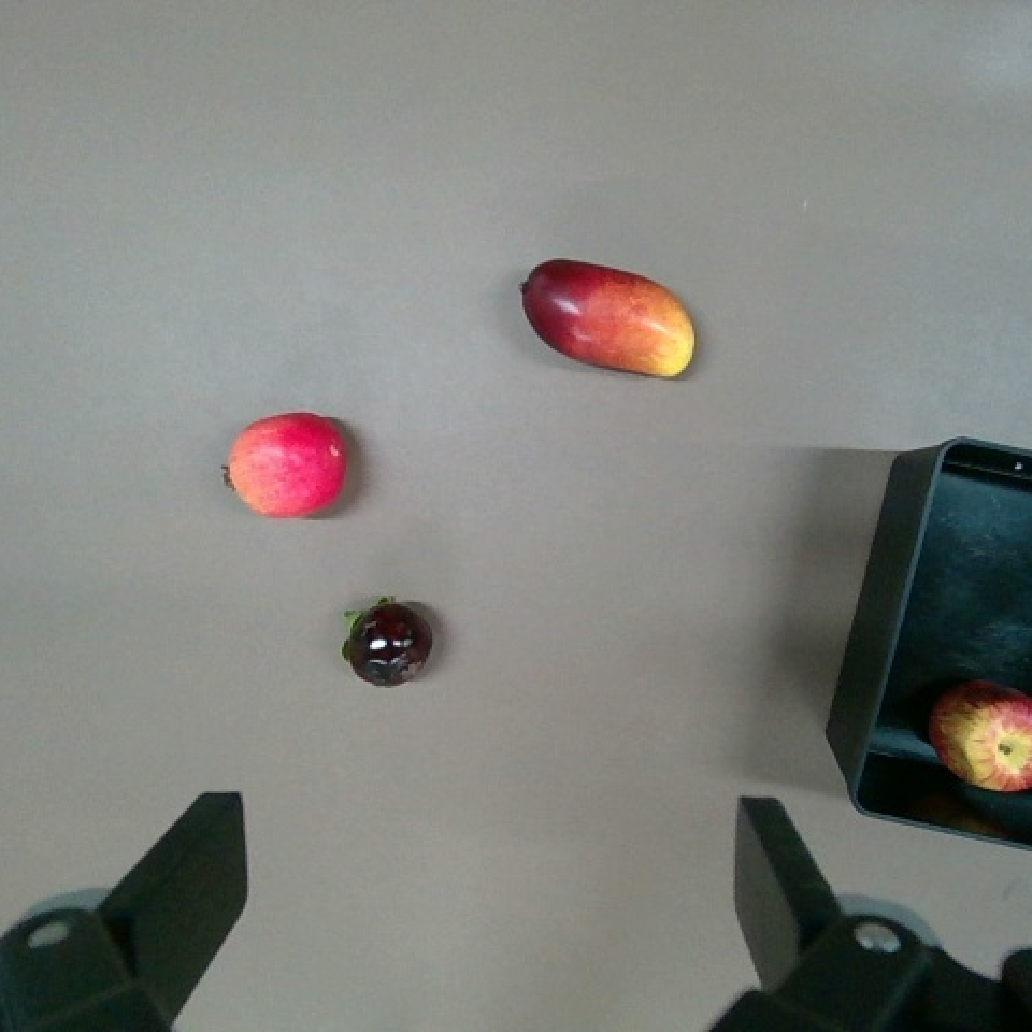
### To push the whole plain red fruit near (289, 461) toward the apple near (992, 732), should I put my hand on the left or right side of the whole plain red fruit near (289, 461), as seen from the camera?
Left

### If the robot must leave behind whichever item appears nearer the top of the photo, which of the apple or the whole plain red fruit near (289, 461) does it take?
The apple

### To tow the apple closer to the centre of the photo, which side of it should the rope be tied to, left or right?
Left

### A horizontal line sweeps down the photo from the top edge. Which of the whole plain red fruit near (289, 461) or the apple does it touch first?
The whole plain red fruit

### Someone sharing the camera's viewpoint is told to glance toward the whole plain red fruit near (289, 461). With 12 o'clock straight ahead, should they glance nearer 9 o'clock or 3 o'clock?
9 o'clock

